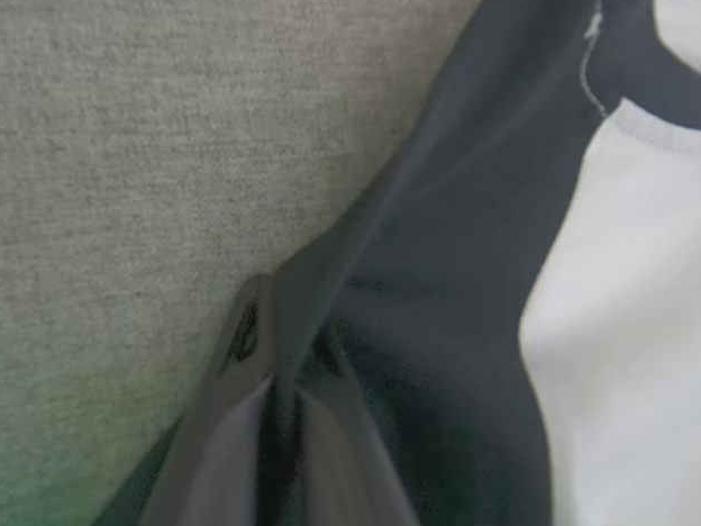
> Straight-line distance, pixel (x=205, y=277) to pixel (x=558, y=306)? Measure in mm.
approximately 79 mm
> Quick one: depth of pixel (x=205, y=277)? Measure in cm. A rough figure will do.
approximately 9 cm
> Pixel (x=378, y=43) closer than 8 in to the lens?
yes
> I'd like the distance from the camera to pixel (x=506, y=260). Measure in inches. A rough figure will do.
approximately 5 in
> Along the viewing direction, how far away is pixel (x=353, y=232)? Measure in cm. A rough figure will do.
approximately 10 cm
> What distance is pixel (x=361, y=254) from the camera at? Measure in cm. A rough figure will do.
approximately 11 cm
